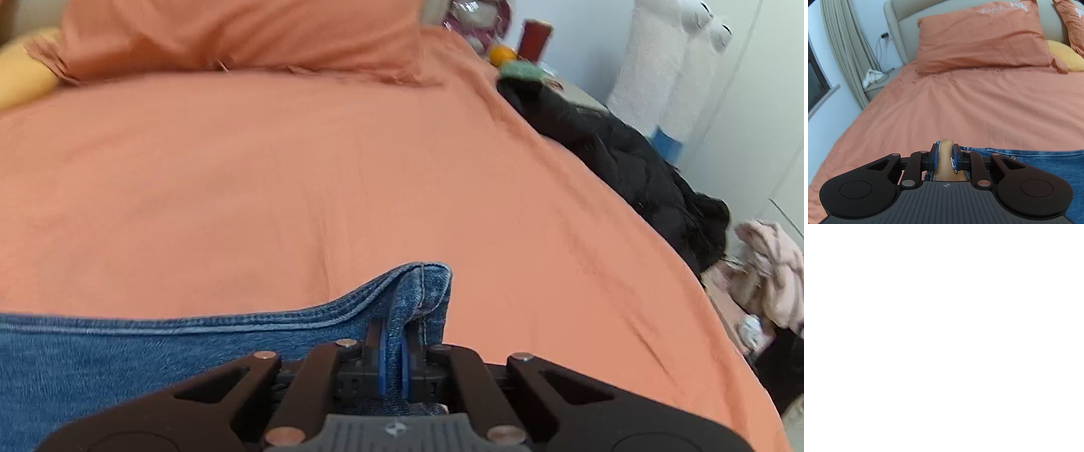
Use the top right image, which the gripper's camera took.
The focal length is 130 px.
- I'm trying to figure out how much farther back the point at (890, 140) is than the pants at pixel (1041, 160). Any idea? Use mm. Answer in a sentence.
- The point at (890, 140) sits 176mm further back.
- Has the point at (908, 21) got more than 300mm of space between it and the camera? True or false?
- true
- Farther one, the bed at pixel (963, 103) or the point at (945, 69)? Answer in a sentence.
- The point at (945, 69) sits farther back.
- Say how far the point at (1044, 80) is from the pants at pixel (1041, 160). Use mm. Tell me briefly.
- 313mm
